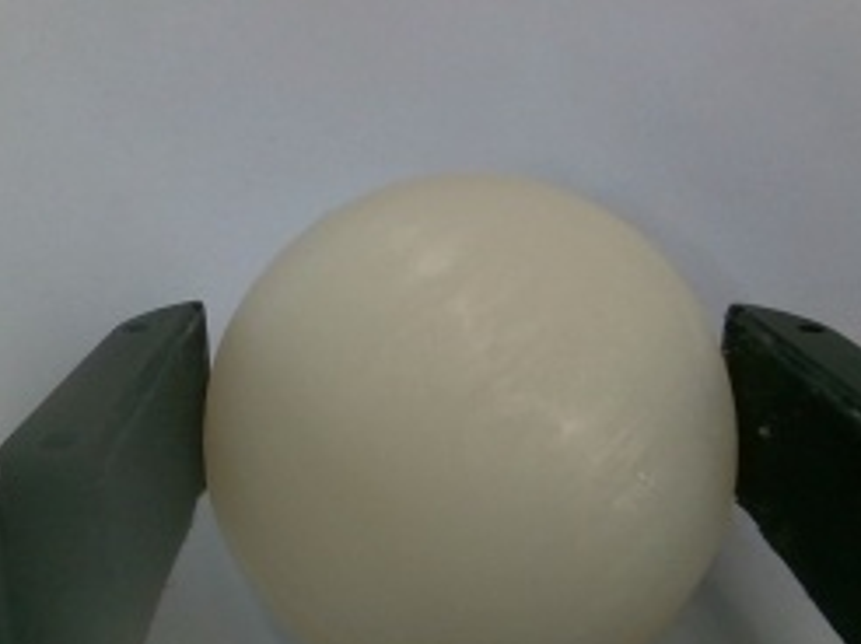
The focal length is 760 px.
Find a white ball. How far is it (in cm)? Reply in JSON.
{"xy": [467, 442], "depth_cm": 7.4}
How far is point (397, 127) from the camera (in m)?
0.144
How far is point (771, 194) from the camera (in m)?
0.133
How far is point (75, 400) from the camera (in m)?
0.074
